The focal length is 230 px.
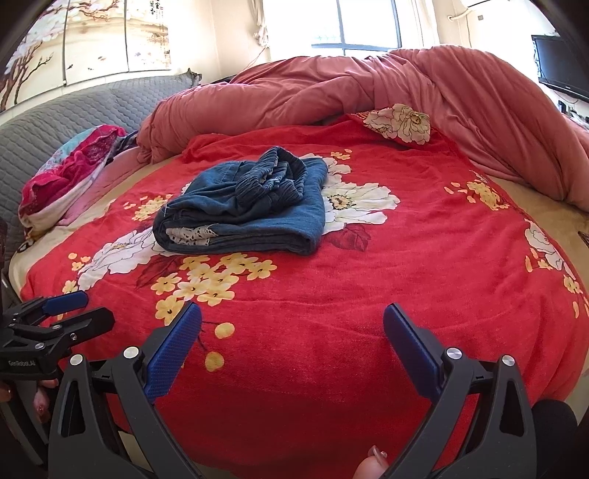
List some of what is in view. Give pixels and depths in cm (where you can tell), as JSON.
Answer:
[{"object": "bunched pink duvet", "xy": [368, 91], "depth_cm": 46.5}, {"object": "grey quilted headboard", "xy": [73, 110]}, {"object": "red floral blanket", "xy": [368, 294], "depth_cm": 14.1}]

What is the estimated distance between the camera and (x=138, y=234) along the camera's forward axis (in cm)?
27.0

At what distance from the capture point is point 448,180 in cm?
28.6

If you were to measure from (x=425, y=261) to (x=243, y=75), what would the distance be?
87.4 centimetres

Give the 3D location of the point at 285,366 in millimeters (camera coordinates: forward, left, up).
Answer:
(107, 4, -65)

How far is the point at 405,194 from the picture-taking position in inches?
10.70

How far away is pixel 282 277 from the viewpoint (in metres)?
0.17

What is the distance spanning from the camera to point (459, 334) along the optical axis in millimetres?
95

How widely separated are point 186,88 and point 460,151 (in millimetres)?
2000

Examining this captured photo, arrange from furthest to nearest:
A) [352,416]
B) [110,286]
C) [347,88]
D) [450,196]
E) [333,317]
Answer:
1. [347,88]
2. [450,196]
3. [110,286]
4. [333,317]
5. [352,416]

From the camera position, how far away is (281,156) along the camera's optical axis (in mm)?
274

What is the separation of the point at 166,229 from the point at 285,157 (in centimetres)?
17.0

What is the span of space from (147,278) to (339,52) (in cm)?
365.3

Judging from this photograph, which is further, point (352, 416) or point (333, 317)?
point (333, 317)

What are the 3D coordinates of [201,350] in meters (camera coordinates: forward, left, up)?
(0.119, 0.055, -0.066)

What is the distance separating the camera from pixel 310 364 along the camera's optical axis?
0.346 feet

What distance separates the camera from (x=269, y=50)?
201.6 cm

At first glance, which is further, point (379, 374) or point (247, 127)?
point (247, 127)
